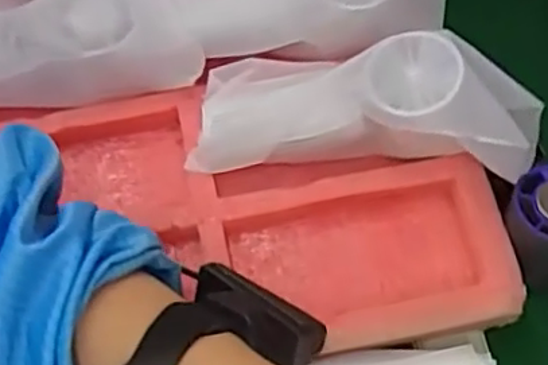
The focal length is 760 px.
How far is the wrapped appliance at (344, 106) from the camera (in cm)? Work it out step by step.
Endpoints: (204, 97), (543, 108)
True span ≈ 19.7 cm
Span in the image = √((543 - 204)² + (108 - 97)²) = 339 px
Distance from the camera = focal length × true span / span in the image = 760 × 19.7 / 339 = 44.2 cm
